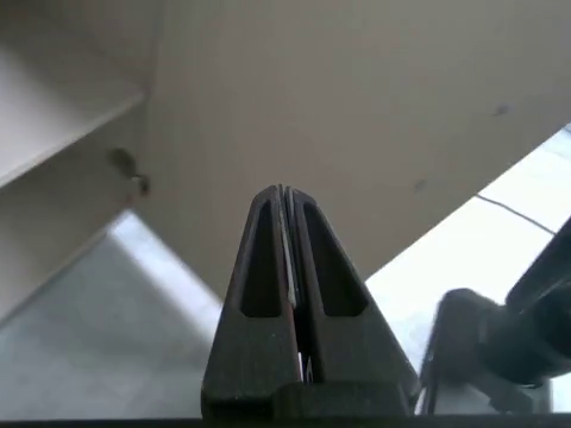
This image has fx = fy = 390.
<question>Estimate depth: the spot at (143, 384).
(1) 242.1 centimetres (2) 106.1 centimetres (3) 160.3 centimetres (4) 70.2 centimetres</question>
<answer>(4)</answer>
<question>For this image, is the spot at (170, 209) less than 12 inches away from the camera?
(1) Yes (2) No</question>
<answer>(2)</answer>
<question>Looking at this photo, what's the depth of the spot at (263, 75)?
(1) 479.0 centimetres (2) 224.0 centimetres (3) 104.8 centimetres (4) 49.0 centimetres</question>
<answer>(4)</answer>
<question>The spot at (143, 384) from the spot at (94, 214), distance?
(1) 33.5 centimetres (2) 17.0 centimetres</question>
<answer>(1)</answer>
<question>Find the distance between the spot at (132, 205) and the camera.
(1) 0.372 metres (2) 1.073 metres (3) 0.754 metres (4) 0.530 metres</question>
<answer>(3)</answer>
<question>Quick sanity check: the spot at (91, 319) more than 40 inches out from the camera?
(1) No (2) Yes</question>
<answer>(1)</answer>
